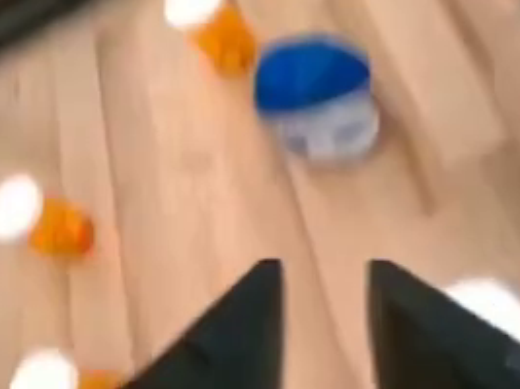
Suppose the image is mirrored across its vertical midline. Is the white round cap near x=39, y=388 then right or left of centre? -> right
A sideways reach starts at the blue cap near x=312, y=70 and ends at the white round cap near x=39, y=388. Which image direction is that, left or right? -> left
